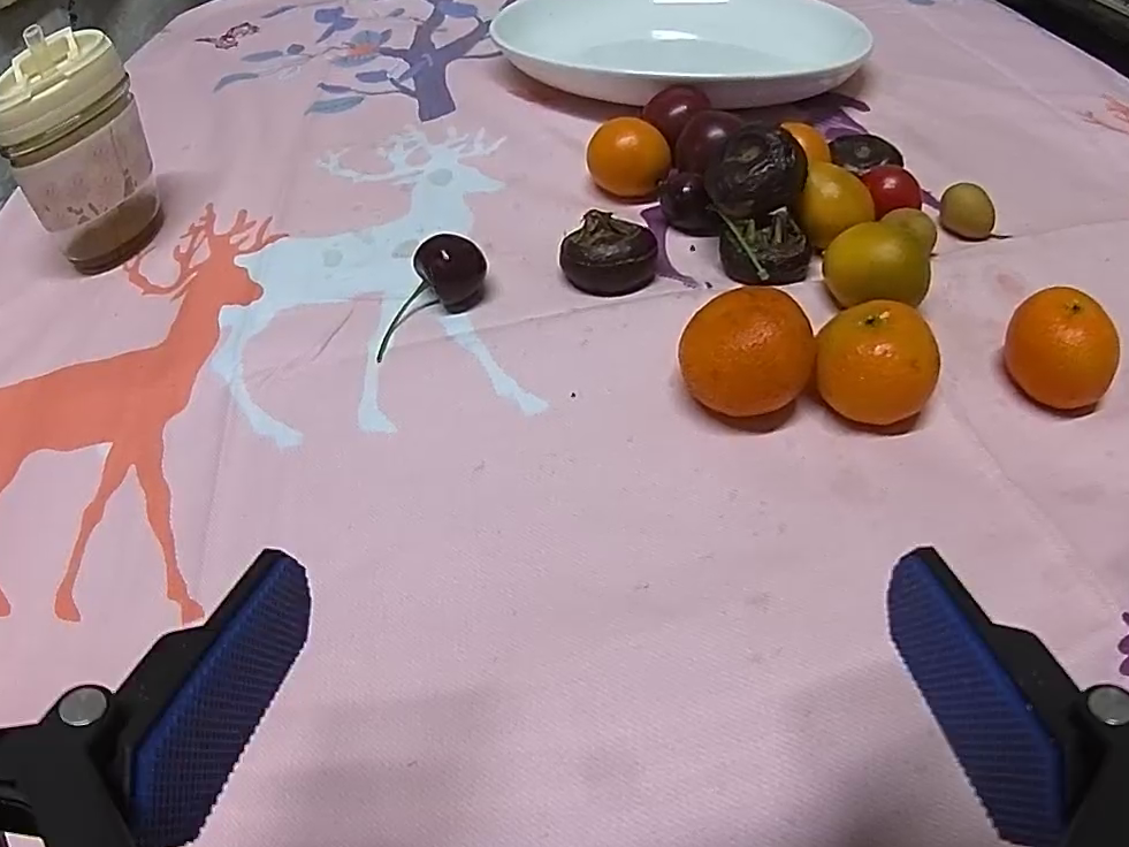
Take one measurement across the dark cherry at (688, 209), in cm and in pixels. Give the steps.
Physical span ≈ 3.0 cm
Edge pixels: (672, 170), (699, 235)
Span in the image = √((699 − 672)² + (235 − 170)²) = 70 px
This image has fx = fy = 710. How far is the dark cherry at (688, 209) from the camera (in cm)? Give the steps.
Distance from the camera = focal length × physical span / span in the image = 710 × 3.0 / 70 = 30.4 cm
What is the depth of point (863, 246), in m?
0.240
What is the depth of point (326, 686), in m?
0.161
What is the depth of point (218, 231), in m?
0.322
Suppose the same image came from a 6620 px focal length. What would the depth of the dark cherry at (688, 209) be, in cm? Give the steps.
Distance from the camera = focal length × physical span / span in the image = 6620 × 3.0 / 70 = 283.7 cm
